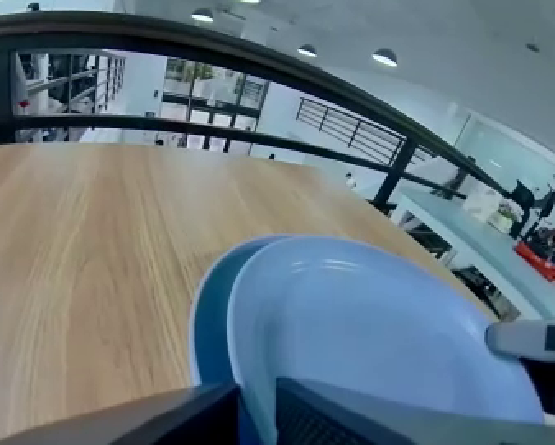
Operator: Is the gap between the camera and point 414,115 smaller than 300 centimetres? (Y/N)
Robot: N
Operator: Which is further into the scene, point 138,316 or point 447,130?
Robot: point 447,130
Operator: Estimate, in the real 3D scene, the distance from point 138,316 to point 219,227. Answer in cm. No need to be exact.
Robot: around 15 centimetres
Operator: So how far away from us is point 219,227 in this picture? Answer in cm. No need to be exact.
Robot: around 30 centimetres
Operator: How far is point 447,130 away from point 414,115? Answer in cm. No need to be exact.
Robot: around 76 centimetres
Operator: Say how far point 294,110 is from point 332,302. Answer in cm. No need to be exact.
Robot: around 773 centimetres
